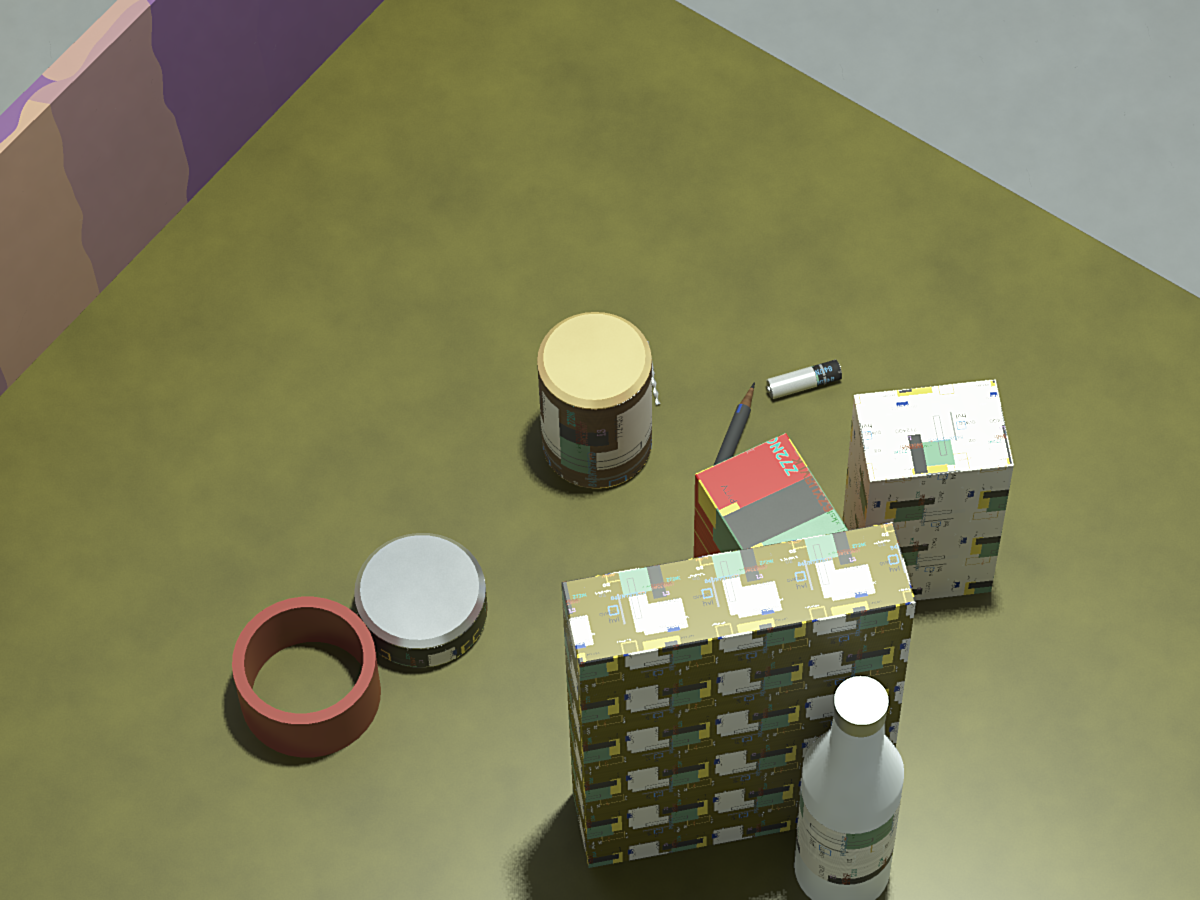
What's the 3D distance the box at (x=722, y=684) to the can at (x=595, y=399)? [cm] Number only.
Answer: 29
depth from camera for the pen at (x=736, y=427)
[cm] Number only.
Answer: 224
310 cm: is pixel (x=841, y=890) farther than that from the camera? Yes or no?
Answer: No
